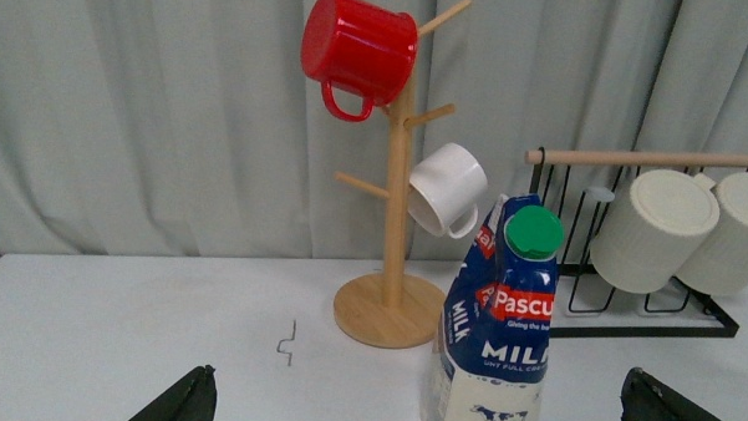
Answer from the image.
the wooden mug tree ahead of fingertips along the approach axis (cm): 36.2
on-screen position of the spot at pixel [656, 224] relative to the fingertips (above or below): above
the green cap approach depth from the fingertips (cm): 17.4
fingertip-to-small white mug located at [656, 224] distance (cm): 40.1
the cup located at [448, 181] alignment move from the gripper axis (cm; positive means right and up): 7.1, -9.6
